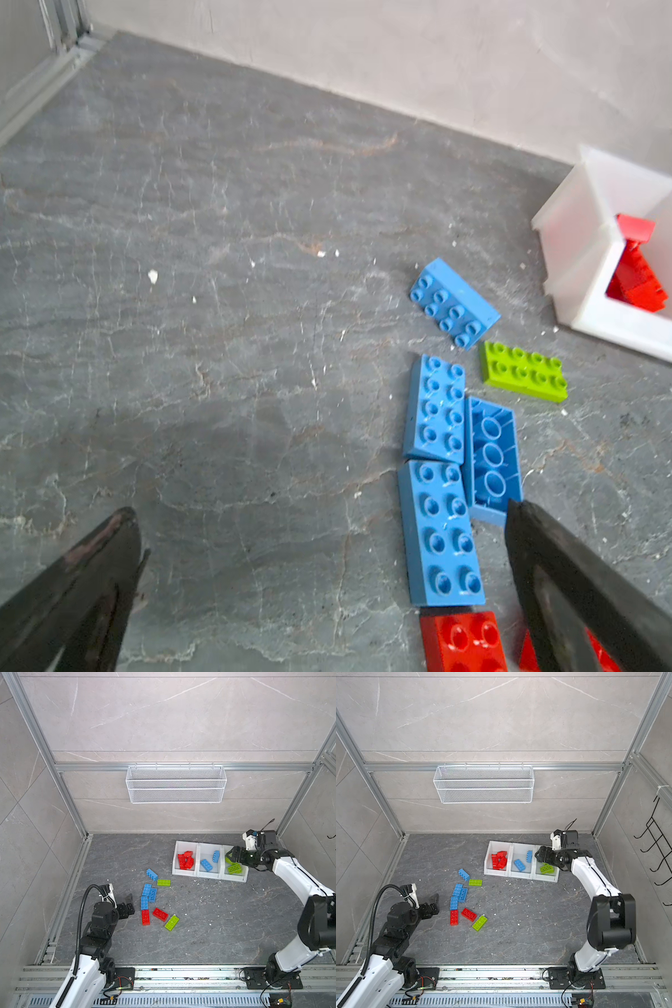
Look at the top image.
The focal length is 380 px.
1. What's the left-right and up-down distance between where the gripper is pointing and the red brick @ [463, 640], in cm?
The lateral and vertical move bringing the gripper in line with the red brick @ [463, 640] is 6.4 cm to the right and 11.3 cm down.
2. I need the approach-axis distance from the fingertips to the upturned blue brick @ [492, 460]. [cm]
The axial distance from the jaws to the upturned blue brick @ [492, 460] is 11.1 cm.
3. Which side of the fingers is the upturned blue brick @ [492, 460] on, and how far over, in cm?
Measured left/right from the fingertips, the upturned blue brick @ [492, 460] sits 10.5 cm to the right.
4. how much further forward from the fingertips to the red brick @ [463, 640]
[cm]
Only counting the approach direction, the red brick @ [463, 640] is forward of the fingertip plane by 3.1 cm.
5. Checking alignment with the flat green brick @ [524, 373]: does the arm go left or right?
From the hand's current position, the flat green brick @ [524, 373] is to the right.
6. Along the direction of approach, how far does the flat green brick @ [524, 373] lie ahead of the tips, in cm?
In the gripper's forward direction, the gap from the tips to the flat green brick @ [524, 373] measures 17.1 cm.
